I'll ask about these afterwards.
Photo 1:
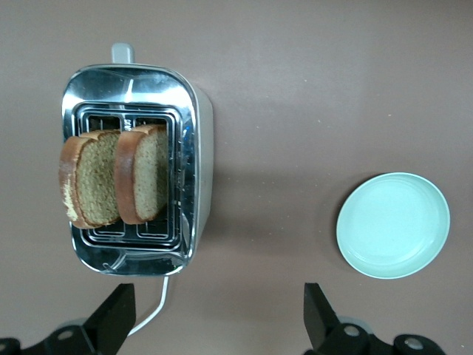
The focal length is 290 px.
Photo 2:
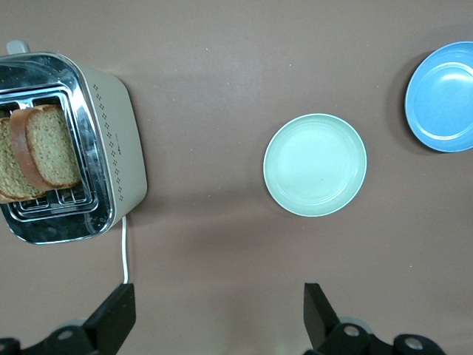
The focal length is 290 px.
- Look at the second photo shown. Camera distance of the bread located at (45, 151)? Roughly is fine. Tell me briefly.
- Depth: 34 centimeters.
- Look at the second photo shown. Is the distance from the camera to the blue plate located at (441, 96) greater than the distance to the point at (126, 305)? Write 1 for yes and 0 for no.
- 1
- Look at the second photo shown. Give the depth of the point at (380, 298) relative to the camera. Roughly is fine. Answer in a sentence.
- I'd estimate 63 centimeters.
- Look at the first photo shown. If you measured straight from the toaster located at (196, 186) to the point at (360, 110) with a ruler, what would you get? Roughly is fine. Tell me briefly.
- Estimated: 32 centimeters.
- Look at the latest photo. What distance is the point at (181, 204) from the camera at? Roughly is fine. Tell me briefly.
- Approximately 58 centimeters.
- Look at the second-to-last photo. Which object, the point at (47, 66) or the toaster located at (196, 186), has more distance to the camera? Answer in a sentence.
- The point at (47, 66) is further away.
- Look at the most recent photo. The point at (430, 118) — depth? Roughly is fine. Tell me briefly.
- Close to 54 centimeters.
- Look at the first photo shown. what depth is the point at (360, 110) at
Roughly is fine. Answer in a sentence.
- The depth is 48 centimeters.
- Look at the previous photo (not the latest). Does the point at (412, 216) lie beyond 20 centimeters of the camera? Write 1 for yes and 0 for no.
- 1
